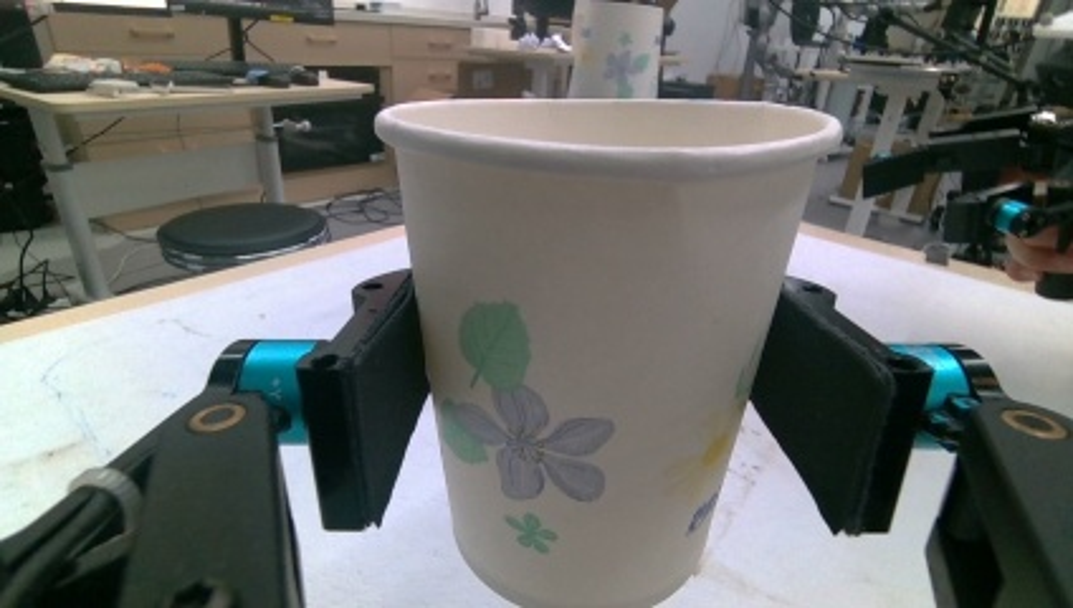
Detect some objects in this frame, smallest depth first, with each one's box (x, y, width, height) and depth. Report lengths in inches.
- wooden desk: [0, 225, 1073, 383], 11.2 in
- black round stool: [157, 203, 172, 68], 40.4 in
- black keyboard: [0, 71, 235, 23], 43.2 in
- wooden desk: [0, 81, 372, 218], 56.1 in
- black keyboard: [152, 58, 147, 21], 57.5 in
- beige drawer cabinet: [46, 13, 182, 45], 66.7 in
- wooden desk: [466, 46, 217, 53], 88.9 in
- beige drawer cabinet: [248, 23, 144, 45], 94.9 in
- beige drawer cabinet: [390, 25, 81, 79], 106.5 in

